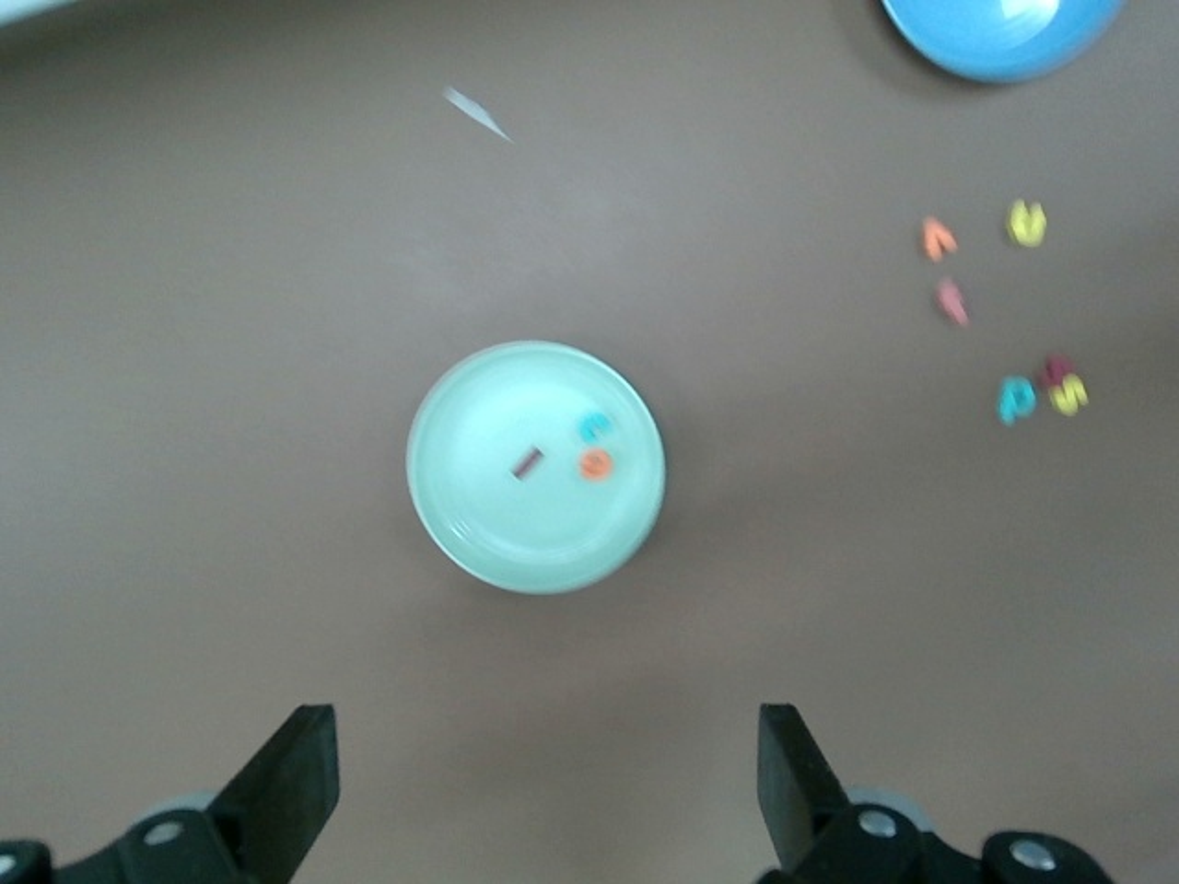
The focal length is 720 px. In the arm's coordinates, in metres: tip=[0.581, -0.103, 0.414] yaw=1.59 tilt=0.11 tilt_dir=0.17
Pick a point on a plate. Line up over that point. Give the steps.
Plate: pixel (535, 461)
Spot straight below the gripper: (572, 426)
Offset right in the image ≈ -0.031 m
Offset up in the image ≈ -0.027 m
Image right, in the arm's axes = (cos(yaw), sin(yaw)) = (cos(1.59), sin(1.59)) = (-0.019, 1.000)
Image up, in the arm's axes = (-sin(yaw), cos(yaw)) = (-1.000, -0.019)
Move = offset right · image right + offset up · image up = -0.031 · (-0.019, 1.000) + (-0.027) · (-1.000, -0.019) = (0.028, -0.030) m
Goal = tip + move = (0.581, -0.103) + (0.028, -0.030) = (0.609, -0.133) m
Distance to move = √(0.028² + (-0.030)²) = 0.041 m
Lined up already (within 0.02 m)? 0.041 ≥ 0.02, so no
